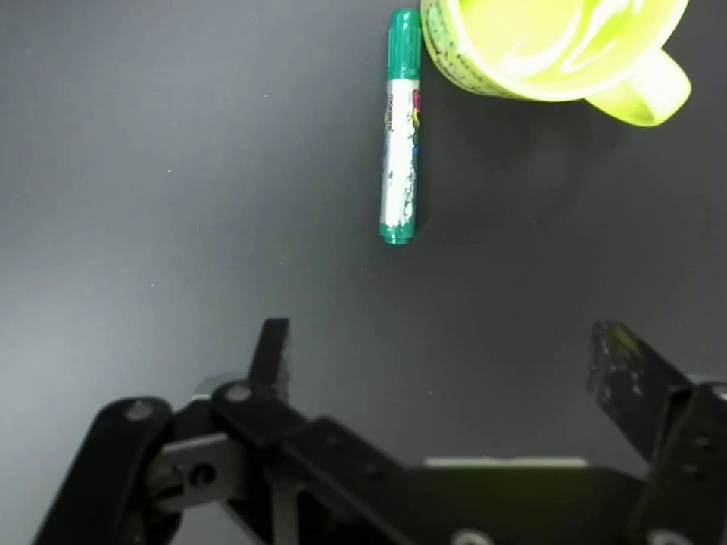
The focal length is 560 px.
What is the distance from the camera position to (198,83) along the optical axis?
11.68 inches

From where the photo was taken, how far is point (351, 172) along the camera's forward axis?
12.36 inches

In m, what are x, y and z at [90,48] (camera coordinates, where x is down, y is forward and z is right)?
(-0.120, 0.290, -0.145)

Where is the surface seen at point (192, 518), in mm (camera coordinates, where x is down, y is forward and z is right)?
(178, 395, -123)

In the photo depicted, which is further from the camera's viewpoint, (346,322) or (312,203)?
(346,322)

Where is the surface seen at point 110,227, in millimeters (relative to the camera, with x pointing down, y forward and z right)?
(-26, 320, -149)

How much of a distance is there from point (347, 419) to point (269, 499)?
0.901 feet

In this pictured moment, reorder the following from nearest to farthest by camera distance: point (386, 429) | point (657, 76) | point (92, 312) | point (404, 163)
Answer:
point (657, 76) < point (404, 163) < point (92, 312) < point (386, 429)

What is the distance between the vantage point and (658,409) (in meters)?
0.130

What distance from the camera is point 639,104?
23.9cm

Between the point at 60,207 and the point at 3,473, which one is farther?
the point at 3,473

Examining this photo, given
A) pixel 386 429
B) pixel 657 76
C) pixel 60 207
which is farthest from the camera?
pixel 386 429

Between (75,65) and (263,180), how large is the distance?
0.116 m

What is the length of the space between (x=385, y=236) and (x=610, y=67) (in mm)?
134

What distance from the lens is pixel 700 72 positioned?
11.99 inches

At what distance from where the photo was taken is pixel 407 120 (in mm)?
287

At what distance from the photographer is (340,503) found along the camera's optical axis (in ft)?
0.268

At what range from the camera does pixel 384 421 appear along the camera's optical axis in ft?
1.216

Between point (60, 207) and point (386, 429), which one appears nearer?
point (60, 207)

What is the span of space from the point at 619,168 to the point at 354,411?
0.218 m

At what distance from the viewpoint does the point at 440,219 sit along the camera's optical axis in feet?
1.062

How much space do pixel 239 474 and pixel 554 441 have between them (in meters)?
0.312

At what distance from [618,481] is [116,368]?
1.077 feet
